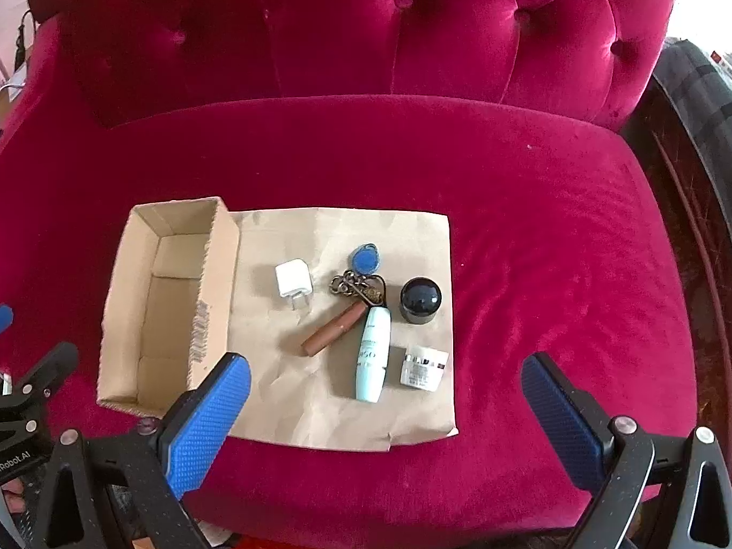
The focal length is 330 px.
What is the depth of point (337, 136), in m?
0.41
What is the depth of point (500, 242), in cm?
35.6
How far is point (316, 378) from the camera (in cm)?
28.9
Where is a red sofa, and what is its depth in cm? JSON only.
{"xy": [555, 231], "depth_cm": 36.5}
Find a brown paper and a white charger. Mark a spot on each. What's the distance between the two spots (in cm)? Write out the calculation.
Brown paper: pixel (308, 403), depth: about 27.7 cm
White charger: pixel (293, 280), depth: about 30.6 cm
Offset in the image plane: about 11.3 cm
Depth offset = 30.6 - 27.7 = 2.9 cm
Distance = sqrt(offset in the image plane^2 + depth offset^2) = sqrt(11.3^2 + 2.9^2) = 11.7 cm
